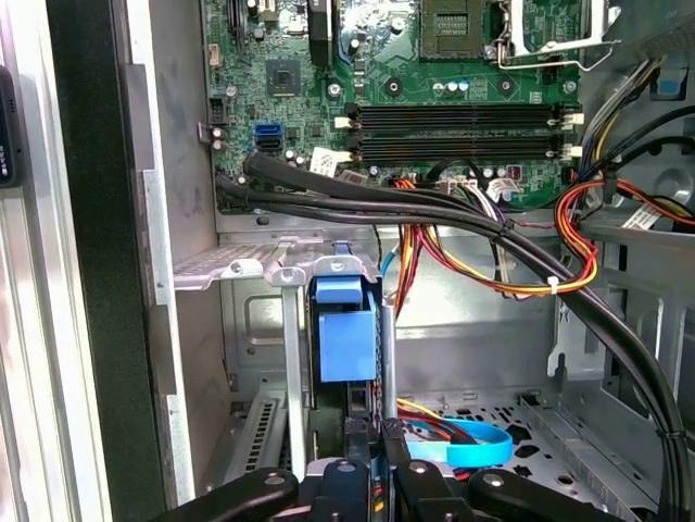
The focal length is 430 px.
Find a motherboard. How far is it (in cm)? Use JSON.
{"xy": [392, 87], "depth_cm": 28.0}
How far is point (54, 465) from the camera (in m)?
0.328
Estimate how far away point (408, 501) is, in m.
0.093
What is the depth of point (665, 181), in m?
0.308
